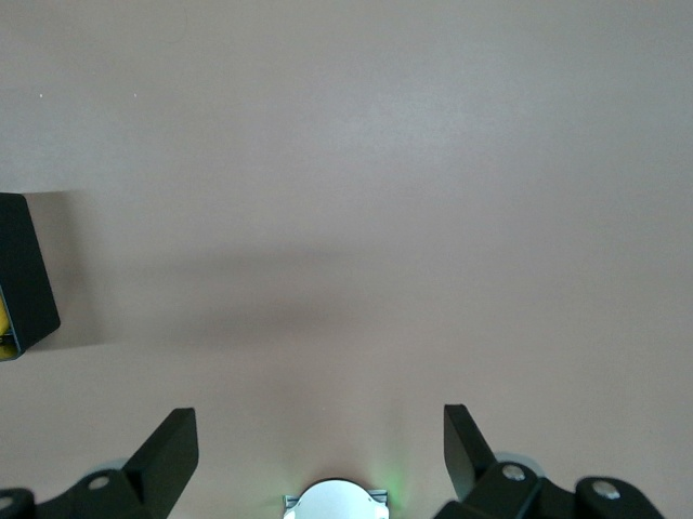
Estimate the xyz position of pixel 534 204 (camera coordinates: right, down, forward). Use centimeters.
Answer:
(28.4, -8.6, 63.9)

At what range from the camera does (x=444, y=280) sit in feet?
2.182

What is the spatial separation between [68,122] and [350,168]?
16.69 inches

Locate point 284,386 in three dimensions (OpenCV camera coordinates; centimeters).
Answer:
(-10.9, 21.1, 70.4)

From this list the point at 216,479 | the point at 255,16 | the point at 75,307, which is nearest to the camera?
the point at 255,16

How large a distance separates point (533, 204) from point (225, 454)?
663mm

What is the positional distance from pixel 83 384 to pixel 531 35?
0.894m

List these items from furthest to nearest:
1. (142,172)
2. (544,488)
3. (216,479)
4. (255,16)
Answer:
(216,479), (142,172), (255,16), (544,488)

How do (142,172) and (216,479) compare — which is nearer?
(142,172)

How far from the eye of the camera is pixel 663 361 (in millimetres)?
691

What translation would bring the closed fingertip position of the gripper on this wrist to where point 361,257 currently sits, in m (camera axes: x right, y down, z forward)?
(0.029, -0.065, 0.494)

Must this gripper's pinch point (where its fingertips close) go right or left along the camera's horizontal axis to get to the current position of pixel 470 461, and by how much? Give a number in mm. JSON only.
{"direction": "right", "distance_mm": 44}

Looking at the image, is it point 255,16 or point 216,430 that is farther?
point 216,430

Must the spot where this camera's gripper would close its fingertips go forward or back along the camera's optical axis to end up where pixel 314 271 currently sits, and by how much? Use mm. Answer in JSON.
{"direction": "forward", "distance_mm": 499}

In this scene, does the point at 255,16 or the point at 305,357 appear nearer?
the point at 255,16

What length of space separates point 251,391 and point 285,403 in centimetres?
6.0

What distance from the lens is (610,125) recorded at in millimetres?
615

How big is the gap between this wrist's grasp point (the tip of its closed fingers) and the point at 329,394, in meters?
0.568

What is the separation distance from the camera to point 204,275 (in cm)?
66.5

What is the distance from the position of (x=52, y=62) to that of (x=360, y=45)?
44.4cm

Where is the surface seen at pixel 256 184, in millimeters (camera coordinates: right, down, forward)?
(-141, -117, 635)

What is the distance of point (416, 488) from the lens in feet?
2.444

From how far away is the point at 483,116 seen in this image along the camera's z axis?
61.3cm

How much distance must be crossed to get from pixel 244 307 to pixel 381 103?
1.248 ft

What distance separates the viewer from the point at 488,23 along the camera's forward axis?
0.587 metres

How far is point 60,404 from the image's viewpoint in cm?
71.3

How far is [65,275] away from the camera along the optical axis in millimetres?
665
